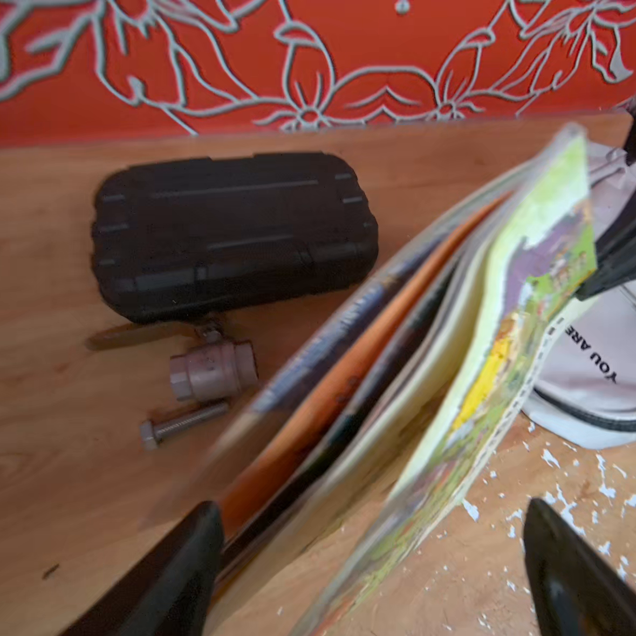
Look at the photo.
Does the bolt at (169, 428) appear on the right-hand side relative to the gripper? no
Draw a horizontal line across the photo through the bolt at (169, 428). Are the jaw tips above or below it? below
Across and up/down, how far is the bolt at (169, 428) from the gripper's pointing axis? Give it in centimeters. 15.8 cm left / 11.9 cm down
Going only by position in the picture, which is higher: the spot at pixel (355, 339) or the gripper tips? the spot at pixel (355, 339)
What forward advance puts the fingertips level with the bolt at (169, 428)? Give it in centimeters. 15.8 cm
